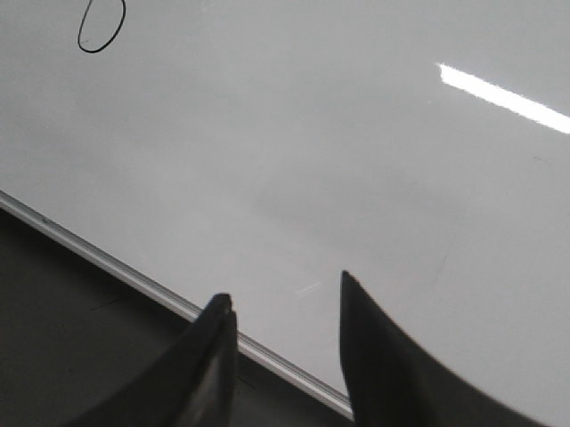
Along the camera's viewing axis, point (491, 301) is 0.325 meters out.
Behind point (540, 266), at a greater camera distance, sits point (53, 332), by 0.731 meters.
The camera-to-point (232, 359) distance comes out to 0.100 meters.
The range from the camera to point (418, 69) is 0.310 meters.
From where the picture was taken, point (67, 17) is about 0.399 meters away.
